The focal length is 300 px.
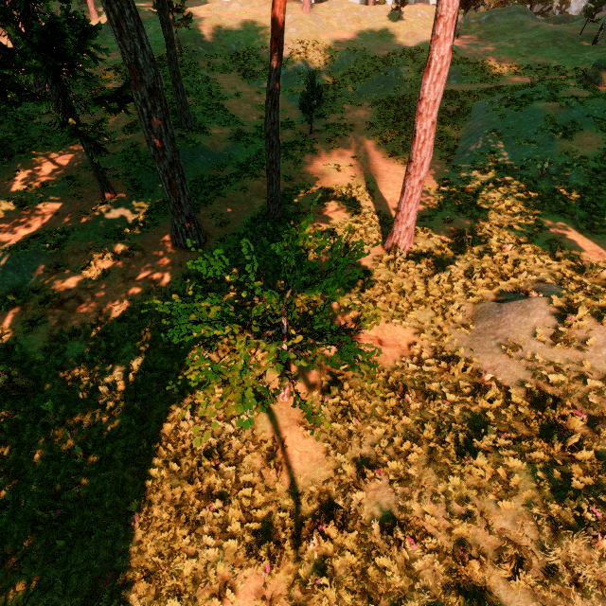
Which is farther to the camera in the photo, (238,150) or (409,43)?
(409,43)

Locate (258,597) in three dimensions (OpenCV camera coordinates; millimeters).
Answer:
(-840, 5506, 5656)

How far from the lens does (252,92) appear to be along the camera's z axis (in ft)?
83.1

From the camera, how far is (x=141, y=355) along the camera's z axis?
30.6ft

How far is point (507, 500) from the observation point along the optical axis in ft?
18.1

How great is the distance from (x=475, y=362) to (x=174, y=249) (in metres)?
11.7

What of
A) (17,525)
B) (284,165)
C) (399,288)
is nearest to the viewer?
(17,525)

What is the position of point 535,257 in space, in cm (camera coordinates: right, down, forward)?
(845, -167, 1102)

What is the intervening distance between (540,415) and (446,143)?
1818 cm

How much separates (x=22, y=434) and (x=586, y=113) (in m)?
27.5

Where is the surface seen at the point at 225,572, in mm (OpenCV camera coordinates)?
(-1526, 5327, 5992)

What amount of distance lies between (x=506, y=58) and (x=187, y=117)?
3065cm

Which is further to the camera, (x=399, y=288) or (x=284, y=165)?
(x=284, y=165)

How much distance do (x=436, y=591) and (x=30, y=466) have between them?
9096 millimetres

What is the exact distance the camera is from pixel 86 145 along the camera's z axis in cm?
1096

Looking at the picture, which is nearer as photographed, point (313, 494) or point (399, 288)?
point (313, 494)

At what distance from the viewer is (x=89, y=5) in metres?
35.3

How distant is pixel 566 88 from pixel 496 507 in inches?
946

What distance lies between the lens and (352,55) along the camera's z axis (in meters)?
28.8

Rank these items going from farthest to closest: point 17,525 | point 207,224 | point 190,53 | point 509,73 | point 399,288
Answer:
1. point 190,53
2. point 509,73
3. point 207,224
4. point 399,288
5. point 17,525

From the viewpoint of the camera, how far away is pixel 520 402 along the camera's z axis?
23.8 feet

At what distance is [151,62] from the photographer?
861 cm

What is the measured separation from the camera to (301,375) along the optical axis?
8.99 metres
